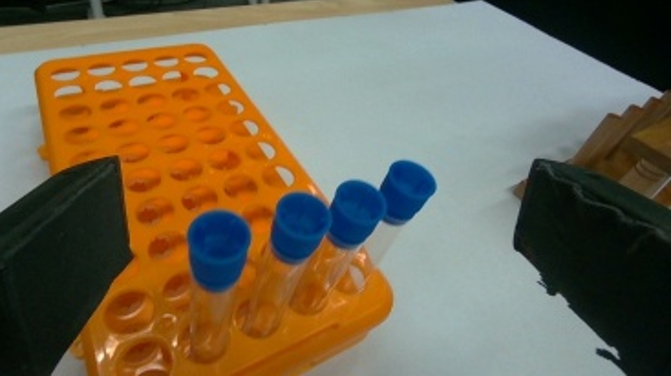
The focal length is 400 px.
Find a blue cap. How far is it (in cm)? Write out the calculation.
Position in the image: (220, 234)
Edge pixels: (218, 210), (218, 291)
Size in the image = 291 − 210 = 81 px
True size ≈ 2.1 cm
Distance = focal length × true size ÷ size in the image = 400 × 2.1 ÷ 81 = 10.4 cm
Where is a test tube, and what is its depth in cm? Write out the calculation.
Position in the image: (304, 218)
Edge pixels: (261, 255), (301, 275)
Size in the image = √((301 − 261)² + (275 − 255)²) = 45 px
True size ≈ 1.4 cm
Distance = focal length × true size ÷ size in the image = 400 × 1.4 ÷ 45 = 12.4 cm
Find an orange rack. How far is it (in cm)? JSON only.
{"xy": [152, 106], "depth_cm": 25.1}
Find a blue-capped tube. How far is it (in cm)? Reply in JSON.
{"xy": [357, 207], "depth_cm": 12.2}
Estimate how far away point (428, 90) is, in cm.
40.9
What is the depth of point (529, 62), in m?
0.49
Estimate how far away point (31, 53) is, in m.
0.36
